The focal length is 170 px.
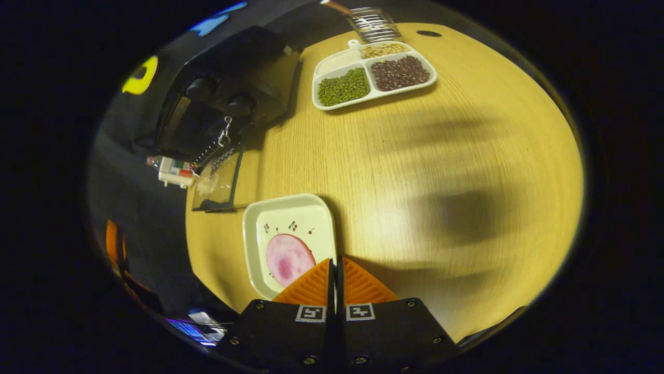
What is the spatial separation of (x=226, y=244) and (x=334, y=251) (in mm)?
269

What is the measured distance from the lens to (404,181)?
0.127 metres

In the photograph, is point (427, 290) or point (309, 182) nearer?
point (427, 290)

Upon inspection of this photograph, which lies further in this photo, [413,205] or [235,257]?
[235,257]

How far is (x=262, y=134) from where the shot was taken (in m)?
0.255

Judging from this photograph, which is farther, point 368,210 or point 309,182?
point 309,182

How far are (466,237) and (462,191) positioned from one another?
40 millimetres

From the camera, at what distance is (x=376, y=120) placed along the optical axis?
14.8 centimetres

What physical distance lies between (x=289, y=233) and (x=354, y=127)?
147mm

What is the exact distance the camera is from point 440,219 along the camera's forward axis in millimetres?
107

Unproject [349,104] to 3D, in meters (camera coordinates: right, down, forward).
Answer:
(0.018, -0.105, 0.155)

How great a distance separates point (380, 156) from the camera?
14.2 cm

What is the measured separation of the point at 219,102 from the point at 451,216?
0.928ft

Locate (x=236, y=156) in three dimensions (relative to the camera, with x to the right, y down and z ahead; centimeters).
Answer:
(-14.5, -5.8, 21.4)

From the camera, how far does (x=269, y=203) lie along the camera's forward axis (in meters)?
0.184

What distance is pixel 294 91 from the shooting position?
23.6 cm

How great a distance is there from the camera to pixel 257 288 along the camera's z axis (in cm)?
16.8

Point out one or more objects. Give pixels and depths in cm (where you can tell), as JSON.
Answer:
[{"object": "oven", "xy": [228, 88], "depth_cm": 12.6}, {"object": "wire holder", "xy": [373, 23]}, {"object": "white square plate", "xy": [282, 218], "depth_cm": 18.3}]
